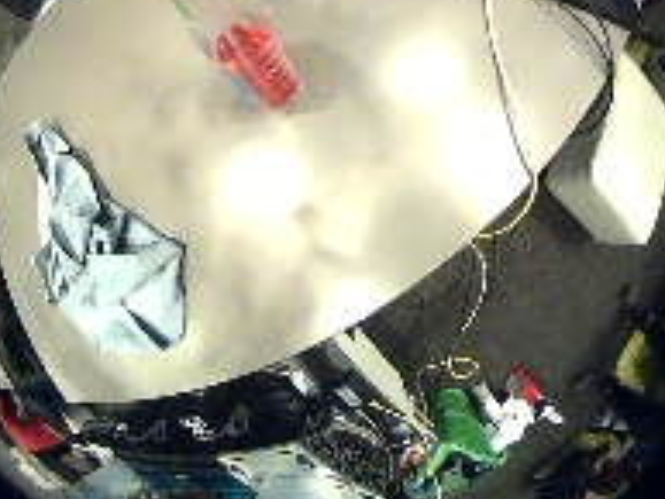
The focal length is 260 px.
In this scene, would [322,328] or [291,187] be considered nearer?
[291,187]

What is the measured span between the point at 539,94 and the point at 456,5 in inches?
6.48

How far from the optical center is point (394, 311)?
41.25 inches

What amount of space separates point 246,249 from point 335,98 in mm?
202

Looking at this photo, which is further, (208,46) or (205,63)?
(205,63)

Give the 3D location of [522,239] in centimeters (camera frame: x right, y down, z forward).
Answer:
(75.6, 2.7, 95.4)

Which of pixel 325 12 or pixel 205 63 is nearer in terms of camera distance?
pixel 325 12

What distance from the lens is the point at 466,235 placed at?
279 millimetres

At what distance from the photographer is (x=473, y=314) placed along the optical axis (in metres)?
1.019

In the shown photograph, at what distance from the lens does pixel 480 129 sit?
252 millimetres

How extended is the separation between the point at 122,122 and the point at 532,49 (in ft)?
1.979

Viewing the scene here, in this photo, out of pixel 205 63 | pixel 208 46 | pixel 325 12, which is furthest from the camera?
pixel 205 63

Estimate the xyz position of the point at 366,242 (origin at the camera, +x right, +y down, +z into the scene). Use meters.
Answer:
(0.036, -0.006, 0.286)

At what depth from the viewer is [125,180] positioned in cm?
29.9

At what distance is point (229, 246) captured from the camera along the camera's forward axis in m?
0.300

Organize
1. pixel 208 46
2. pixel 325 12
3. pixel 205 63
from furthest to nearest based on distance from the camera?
1. pixel 205 63
2. pixel 325 12
3. pixel 208 46

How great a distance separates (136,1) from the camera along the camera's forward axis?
23.3 cm

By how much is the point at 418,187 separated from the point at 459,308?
3.001 feet

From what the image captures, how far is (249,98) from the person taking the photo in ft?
0.857

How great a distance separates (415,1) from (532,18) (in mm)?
188

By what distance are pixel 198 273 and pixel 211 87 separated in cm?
23.5

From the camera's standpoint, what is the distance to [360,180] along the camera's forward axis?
273 mm

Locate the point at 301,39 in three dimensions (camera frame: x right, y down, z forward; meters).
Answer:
(-0.038, -0.247, 0.240)
